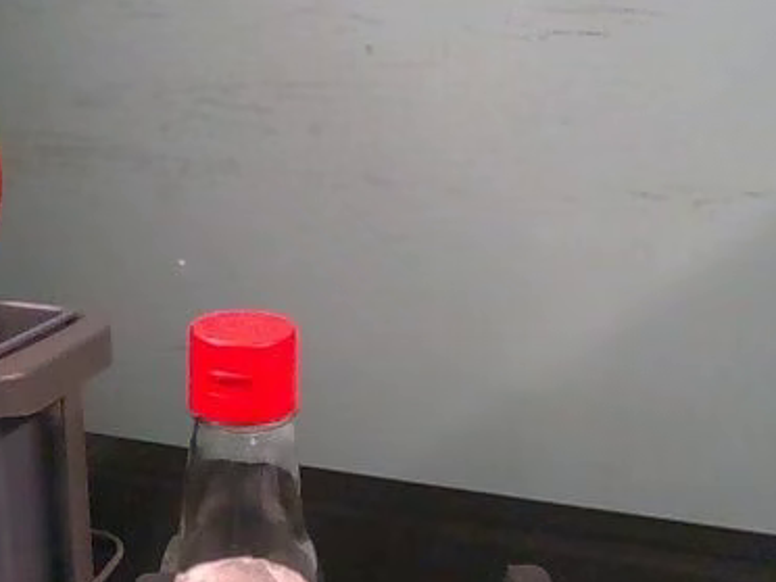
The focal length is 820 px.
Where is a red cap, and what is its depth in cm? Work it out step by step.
Location: (240, 349)
Opposite edges: (243, 311), (243, 424)
Size in the image = 424 - 311 = 113 px
Physical size ≈ 3.0 cm
Distance from the camera = focal length × physical size / size in the image = 820 × 3.0 / 113 = 21.8 cm
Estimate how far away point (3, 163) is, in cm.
84.0
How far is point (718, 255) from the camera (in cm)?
68.7
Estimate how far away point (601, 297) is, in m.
0.721
